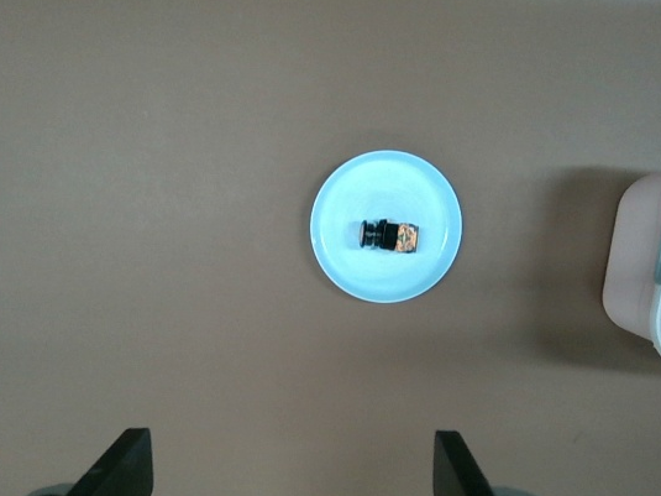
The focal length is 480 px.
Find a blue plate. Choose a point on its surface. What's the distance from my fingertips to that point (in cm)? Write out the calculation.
Where the fingertips would meet: at (292, 457), depth ~ 16.4 cm
Blue plate: at (397, 187), depth ~ 59.5 cm
Forward = object depth - fingertip depth = 59.5 - 16.4 = 43.1 cm
Right of the fingertips ~ 10.3 cm
Down from the fingertips ~ -17.3 cm
Total distance = sqrt(forward**2 + right**2 + down**2) = sqrt(43.1**2 + 10.3**2 + (-17.3)**2) = 47.6 cm
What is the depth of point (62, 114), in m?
0.587
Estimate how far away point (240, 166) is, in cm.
59.6
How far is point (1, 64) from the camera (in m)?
0.580
